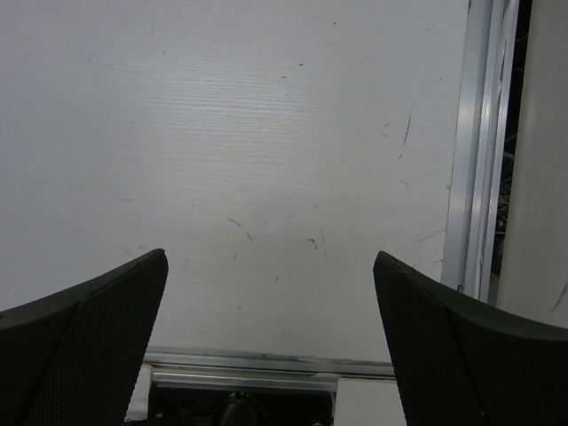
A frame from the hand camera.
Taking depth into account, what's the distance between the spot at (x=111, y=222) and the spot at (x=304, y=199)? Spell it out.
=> twenty-one centimetres
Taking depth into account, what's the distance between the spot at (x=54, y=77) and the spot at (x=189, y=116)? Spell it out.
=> fourteen centimetres
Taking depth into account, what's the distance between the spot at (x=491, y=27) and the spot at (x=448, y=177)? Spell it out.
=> seventeen centimetres
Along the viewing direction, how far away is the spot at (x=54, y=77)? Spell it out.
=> thirty-six centimetres
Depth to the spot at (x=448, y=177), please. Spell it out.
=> thirty-eight centimetres
